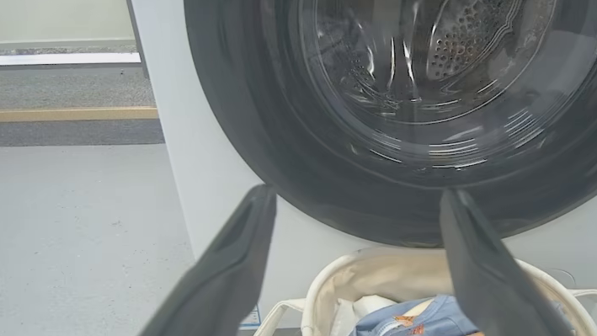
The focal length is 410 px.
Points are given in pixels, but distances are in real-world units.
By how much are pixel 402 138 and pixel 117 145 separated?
858mm

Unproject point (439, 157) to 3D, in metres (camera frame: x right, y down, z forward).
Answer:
(0.156, -0.011, 0.443)

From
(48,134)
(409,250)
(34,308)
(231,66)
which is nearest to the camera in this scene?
(231,66)

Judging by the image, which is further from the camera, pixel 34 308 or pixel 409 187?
pixel 34 308

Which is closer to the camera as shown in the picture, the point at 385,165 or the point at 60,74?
the point at 385,165

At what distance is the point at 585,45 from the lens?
0.363 meters

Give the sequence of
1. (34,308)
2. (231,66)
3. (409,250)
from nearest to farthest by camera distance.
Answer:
(231,66)
(409,250)
(34,308)

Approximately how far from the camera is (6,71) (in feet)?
4.093

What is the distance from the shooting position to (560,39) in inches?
14.99

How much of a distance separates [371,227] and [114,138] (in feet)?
2.772

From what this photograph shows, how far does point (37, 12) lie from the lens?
1178 millimetres

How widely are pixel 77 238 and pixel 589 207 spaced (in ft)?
2.800

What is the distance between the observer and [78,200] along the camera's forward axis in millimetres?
935

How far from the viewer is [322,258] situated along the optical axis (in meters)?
0.517

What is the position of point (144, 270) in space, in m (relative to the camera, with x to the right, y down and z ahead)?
(-0.260, 0.176, 0.761)

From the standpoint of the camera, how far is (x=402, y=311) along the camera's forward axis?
1.523ft

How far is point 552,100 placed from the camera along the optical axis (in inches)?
15.56

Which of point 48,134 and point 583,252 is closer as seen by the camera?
point 583,252

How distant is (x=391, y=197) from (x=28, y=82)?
44.53 inches

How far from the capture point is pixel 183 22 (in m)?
0.377

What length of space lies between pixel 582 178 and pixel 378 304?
10.78 inches

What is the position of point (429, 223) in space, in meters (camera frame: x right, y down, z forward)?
(0.139, 0.061, 0.432)

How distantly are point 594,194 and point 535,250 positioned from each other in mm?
137
